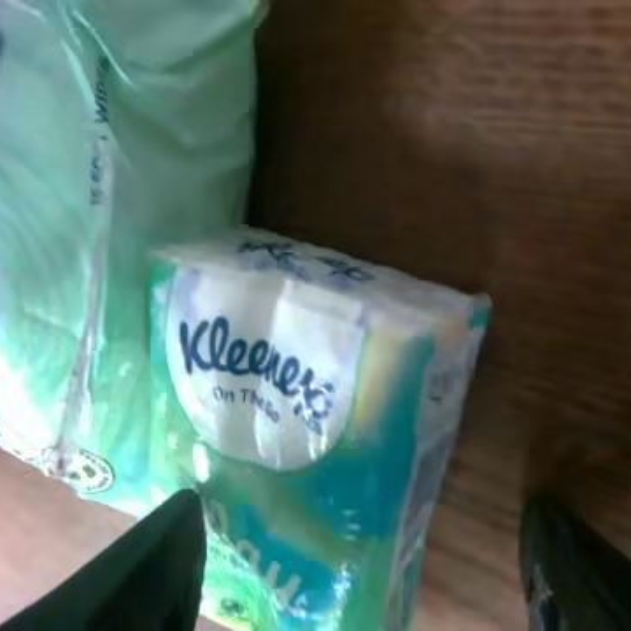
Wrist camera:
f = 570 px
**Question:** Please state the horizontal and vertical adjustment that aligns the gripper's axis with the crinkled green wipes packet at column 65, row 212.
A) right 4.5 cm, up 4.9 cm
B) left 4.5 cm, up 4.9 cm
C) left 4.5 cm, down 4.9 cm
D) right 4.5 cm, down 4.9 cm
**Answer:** B

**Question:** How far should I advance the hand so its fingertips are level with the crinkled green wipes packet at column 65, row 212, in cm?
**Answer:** 1.4 cm.

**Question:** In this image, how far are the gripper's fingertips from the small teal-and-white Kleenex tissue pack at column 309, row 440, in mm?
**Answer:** 23 mm.

